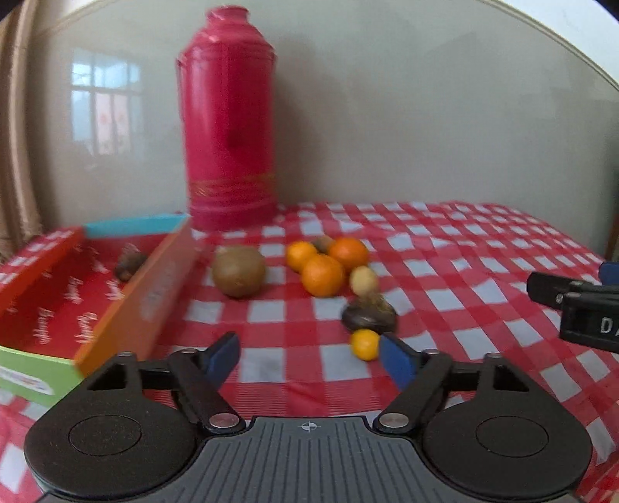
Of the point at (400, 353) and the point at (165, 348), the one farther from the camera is the point at (165, 348).
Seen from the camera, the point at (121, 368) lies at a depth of 8.0 centimeters.
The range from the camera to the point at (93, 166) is 47.3 centimeters.
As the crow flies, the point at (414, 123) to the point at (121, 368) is 59.6 centimeters.
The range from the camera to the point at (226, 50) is 26.5 centimeters.
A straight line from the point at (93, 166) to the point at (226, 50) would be 42.9 centimeters long.
